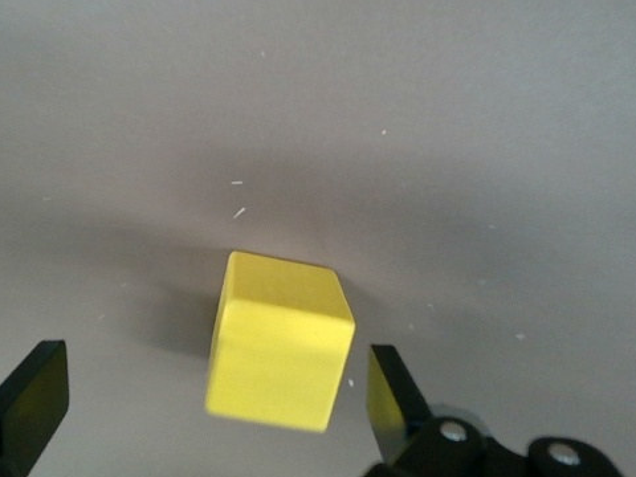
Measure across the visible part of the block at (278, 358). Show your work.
True span ~ 6.6 cm
Opposite edges: (266, 423), (297, 262)
Span in the image = sqrt((297 - 266)**2 + (423 - 262)**2) = 164 px
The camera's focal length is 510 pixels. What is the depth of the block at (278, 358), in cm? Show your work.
Depth = focal length * true span / span in the image = 510 * 6.6 / 164 = 20.5 cm
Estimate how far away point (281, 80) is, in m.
0.21
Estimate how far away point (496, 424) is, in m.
0.25
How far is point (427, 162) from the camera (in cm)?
22.3
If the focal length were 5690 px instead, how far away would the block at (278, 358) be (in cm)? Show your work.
Depth = focal length * true span / span in the image = 5690 * 6.6 / 164 = 229.0 cm
